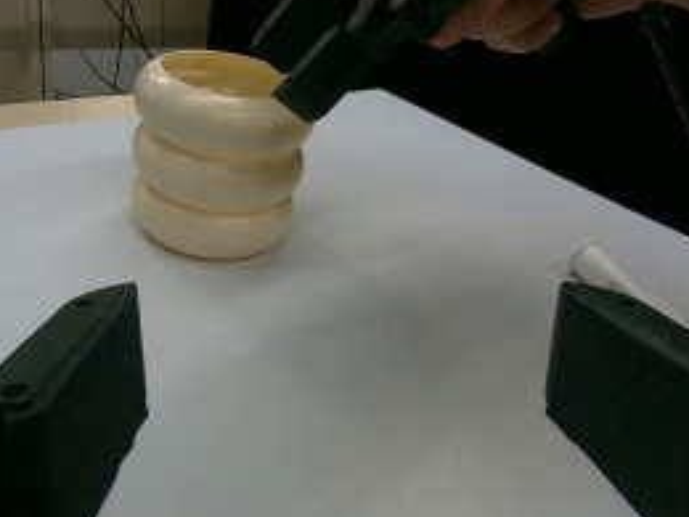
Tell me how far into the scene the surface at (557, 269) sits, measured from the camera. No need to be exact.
around 44 centimetres
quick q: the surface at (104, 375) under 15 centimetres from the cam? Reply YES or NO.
YES
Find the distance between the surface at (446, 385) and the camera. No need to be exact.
around 30 centimetres
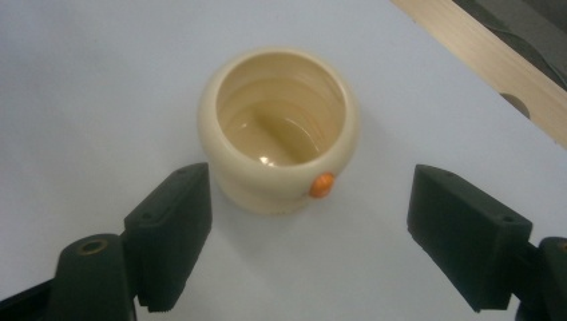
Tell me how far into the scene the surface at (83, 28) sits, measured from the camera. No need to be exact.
around 30 centimetres
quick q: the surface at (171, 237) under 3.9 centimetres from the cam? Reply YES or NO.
NO
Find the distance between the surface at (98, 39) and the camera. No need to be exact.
around 30 centimetres
